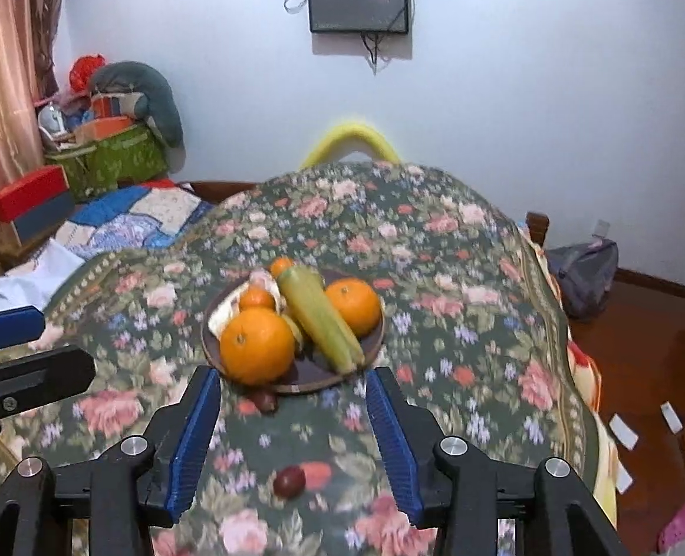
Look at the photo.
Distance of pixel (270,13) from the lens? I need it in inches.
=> 49.3 inches.
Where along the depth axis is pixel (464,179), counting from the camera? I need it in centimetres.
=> 152.5 centimetres.
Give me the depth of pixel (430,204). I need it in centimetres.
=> 70.2 centimetres.
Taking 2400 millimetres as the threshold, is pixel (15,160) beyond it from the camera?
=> No.
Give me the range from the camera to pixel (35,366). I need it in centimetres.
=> 8.7 centimetres.
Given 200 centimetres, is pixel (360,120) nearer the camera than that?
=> Yes.
